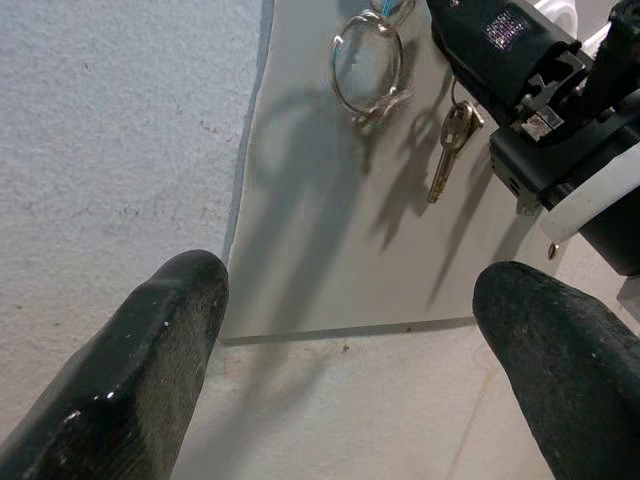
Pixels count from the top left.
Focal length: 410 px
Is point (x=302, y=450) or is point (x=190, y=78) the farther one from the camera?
point (x=302, y=450)
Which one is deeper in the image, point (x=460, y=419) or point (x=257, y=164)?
point (x=460, y=419)
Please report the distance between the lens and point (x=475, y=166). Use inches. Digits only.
10.3
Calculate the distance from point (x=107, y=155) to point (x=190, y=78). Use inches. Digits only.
1.8
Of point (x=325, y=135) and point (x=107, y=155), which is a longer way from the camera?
point (x=325, y=135)
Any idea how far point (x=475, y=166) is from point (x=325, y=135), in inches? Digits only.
4.5
